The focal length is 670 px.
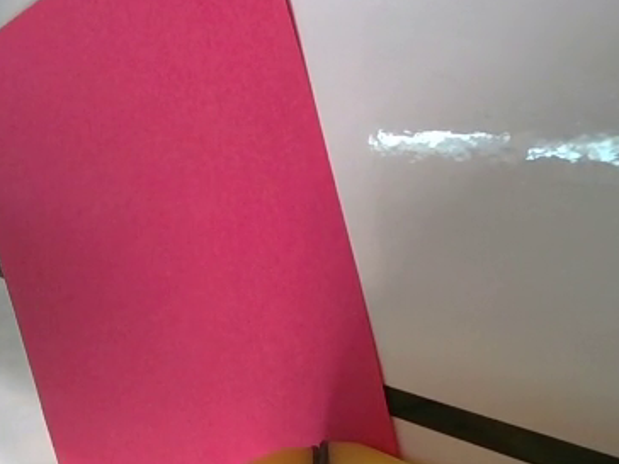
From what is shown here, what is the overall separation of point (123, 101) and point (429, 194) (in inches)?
2.42

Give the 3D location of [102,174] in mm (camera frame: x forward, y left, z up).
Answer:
(123, 38, 11)

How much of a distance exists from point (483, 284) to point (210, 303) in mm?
48

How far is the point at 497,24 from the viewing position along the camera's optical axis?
67 millimetres

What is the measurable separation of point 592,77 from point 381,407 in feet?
0.156

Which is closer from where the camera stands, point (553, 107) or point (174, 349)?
point (553, 107)

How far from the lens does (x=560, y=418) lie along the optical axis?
7.0 cm

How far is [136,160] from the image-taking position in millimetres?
114

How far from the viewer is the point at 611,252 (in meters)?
0.064

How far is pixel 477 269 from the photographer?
0.243 feet

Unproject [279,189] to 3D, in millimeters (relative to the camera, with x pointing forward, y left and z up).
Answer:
(92, 4, 6)

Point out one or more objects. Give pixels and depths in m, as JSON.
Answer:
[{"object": "tiled table", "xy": [529, 26], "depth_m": 0.065}]

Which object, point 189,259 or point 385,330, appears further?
point 189,259

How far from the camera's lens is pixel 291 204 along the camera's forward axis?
0.091 metres

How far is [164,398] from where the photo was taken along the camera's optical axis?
0.121m

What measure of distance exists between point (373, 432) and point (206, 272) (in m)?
0.036

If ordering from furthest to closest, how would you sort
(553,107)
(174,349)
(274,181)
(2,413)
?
(2,413), (174,349), (274,181), (553,107)

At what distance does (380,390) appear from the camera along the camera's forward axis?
8.6 cm
